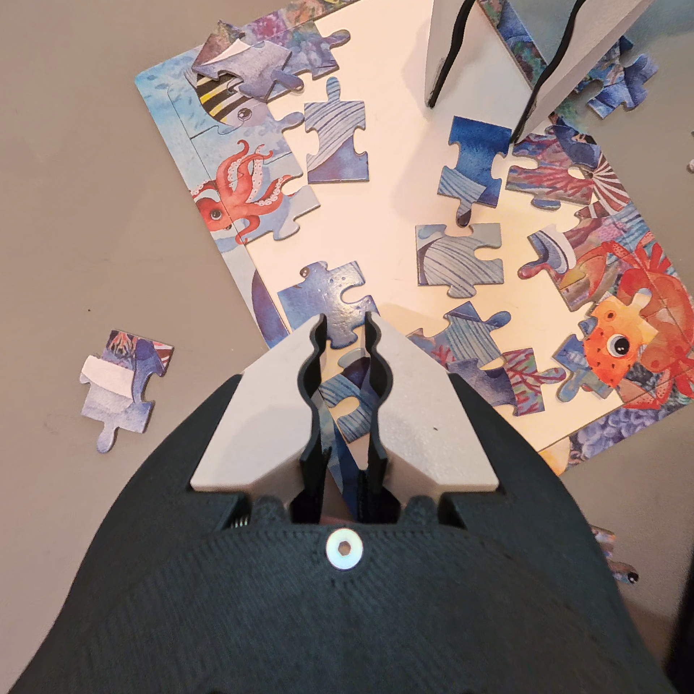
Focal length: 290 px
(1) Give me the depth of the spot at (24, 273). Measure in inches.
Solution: 6.2
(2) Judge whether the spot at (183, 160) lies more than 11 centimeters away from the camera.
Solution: Yes.
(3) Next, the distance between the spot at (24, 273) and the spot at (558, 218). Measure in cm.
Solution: 29.4
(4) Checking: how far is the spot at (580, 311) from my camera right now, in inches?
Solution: 6.2
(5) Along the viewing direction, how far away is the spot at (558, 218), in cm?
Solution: 16.2
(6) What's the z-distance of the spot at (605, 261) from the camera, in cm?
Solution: 16.0
